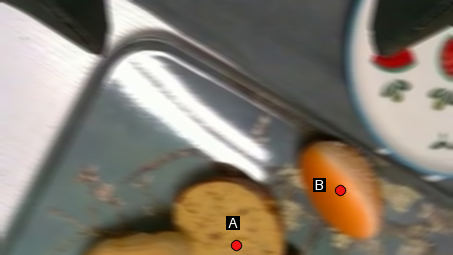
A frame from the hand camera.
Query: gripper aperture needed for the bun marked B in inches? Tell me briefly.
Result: 2.0 inches or so.
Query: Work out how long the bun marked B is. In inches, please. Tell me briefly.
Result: Roughly 3.1 inches.
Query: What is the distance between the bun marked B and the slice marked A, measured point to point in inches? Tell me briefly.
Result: 3.6 inches
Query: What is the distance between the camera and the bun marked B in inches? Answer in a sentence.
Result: I'd estimate 13.8 inches.
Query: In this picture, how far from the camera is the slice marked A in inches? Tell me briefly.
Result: 14.9 inches from the camera.
